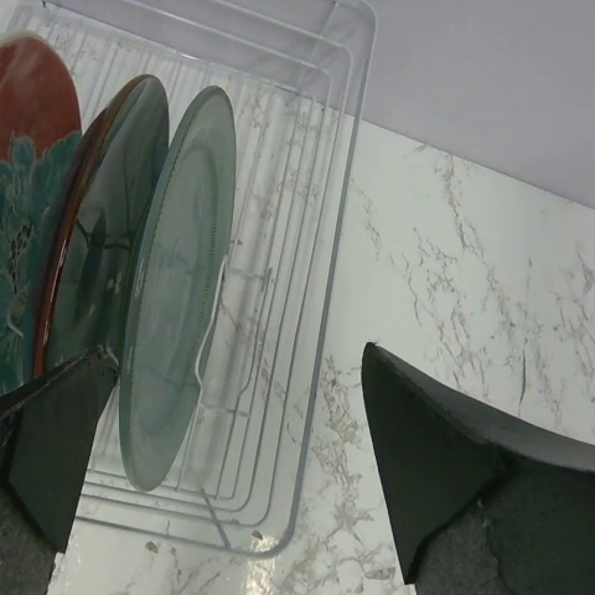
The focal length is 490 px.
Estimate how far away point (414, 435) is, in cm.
10.4
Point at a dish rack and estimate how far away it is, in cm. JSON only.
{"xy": [288, 61], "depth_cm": 44.7}
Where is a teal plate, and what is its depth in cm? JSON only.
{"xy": [181, 248], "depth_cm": 25.6}
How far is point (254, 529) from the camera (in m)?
0.370
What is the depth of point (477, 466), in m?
0.076
